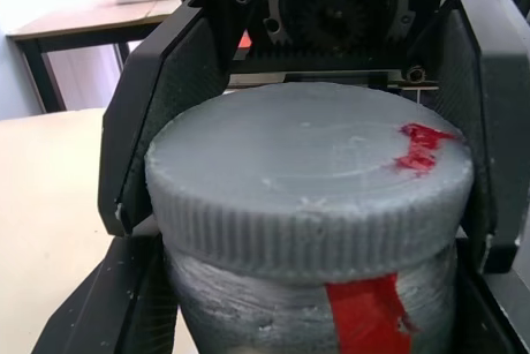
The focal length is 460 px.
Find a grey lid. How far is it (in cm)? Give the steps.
Position in the image: (305, 177)
Endpoints: (148, 182), (470, 182)
Span in the image = 470 − 148 = 322 px
True span ≈ 4.4 cm
Depth = focal length × true span ÷ span in the image = 460 × 4.4 ÷ 322 = 6.3 cm
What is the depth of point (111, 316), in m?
0.06
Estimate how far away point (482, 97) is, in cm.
6.8
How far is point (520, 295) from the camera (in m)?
0.06
